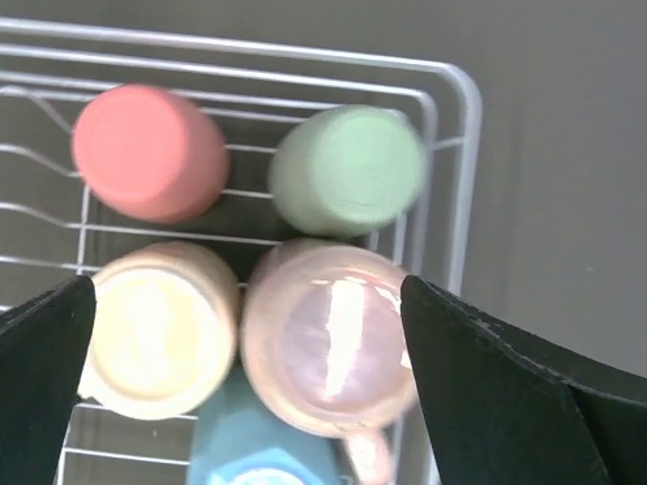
The approach-axis offset between the TCP and the pink cup near [150, 154] is 9 cm.
From the end effector fingertips to the light blue mug it is 12 cm.
Aligning the TCP with the pink cup near [150, 154] requires a shift to the left.
